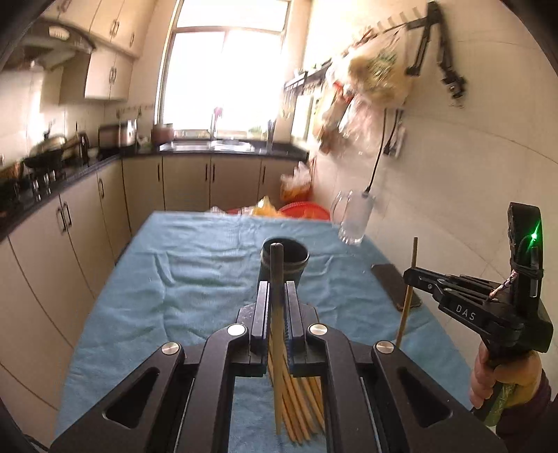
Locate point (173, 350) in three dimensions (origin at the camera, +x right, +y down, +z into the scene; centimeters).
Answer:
(-3.7, 4.2, 6.1)

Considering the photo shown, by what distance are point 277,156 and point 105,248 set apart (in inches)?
55.02

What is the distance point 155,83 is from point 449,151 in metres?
2.239

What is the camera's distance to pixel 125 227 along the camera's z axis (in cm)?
143.9

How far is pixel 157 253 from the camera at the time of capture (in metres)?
0.445

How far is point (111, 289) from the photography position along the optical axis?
1.032 ft

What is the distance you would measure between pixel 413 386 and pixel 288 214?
1099mm

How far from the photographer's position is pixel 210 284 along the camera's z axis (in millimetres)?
395

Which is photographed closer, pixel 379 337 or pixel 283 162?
pixel 379 337

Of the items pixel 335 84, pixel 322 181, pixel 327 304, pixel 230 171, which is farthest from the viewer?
pixel 230 171

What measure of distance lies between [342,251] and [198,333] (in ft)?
1.430

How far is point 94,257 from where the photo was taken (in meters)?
0.965

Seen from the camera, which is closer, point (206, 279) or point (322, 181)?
point (206, 279)

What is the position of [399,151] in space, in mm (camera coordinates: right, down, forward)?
(435, -291, 640)

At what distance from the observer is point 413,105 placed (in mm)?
534

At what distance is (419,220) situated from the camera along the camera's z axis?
576 millimetres

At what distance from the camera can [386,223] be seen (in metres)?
0.737

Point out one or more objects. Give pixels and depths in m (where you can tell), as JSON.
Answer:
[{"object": "dark perforated utensil holder", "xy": [288, 259]}, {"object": "blue towel", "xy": [195, 278], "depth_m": 0.401}]
